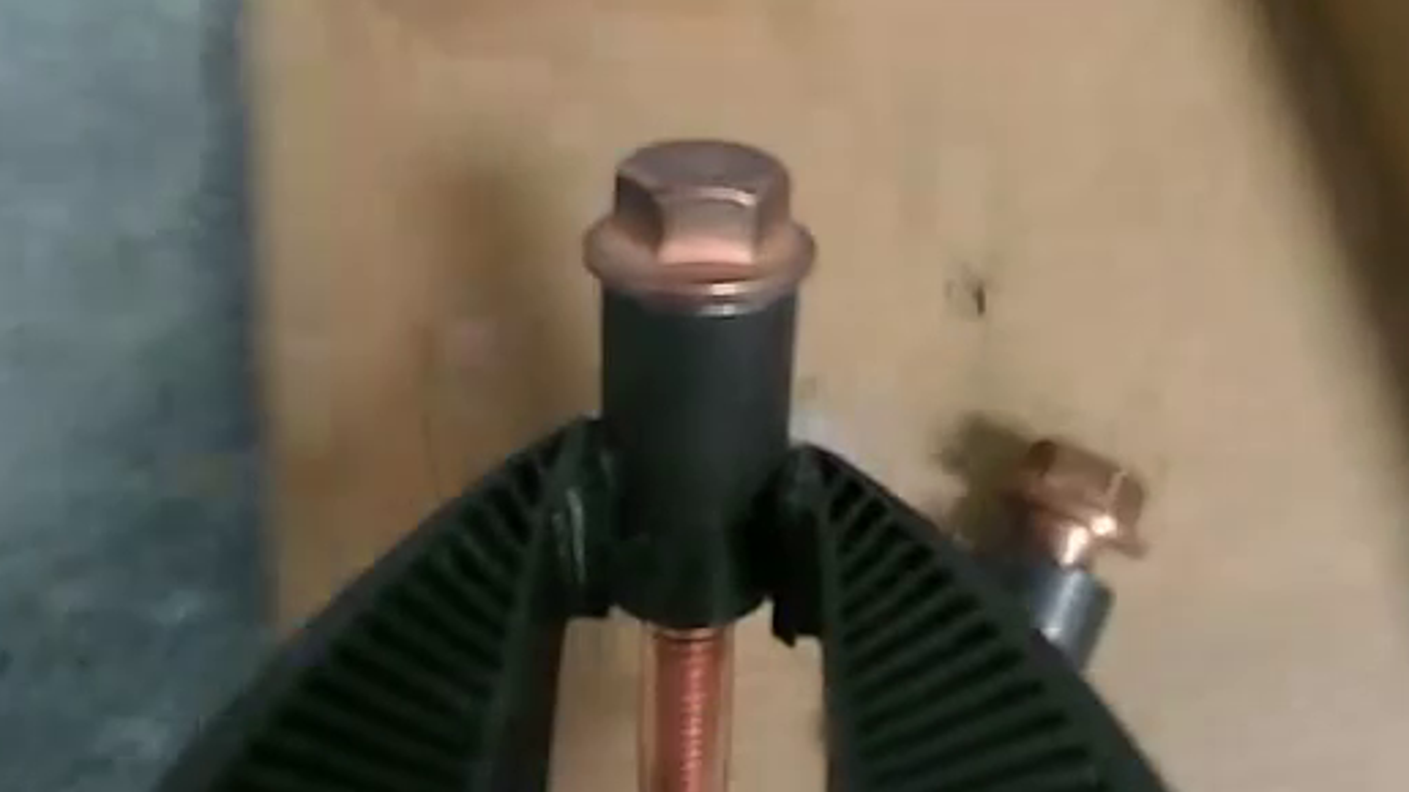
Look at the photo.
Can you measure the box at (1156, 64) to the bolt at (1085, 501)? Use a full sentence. The estimated distance from the bolt at (1085, 501) to the box at (1156, 64) is 7.6 centimeters.
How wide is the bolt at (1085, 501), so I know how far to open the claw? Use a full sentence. The real-world width of the bolt at (1085, 501) is close to 1.6 centimeters.
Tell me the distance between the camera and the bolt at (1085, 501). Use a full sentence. In this image, the depth of the bolt at (1085, 501) is roughly 15.9 centimeters.
